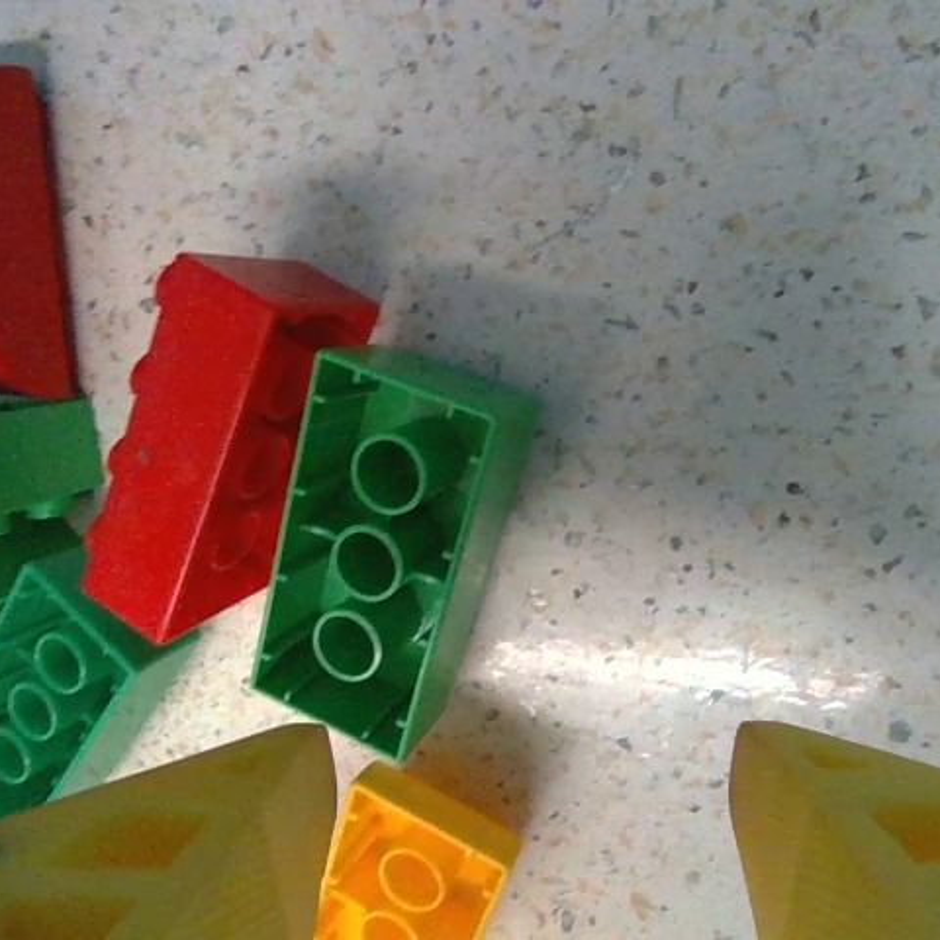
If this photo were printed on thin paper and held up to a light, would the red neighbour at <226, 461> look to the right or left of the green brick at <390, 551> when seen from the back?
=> right
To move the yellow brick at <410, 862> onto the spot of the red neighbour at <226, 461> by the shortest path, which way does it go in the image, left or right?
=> left
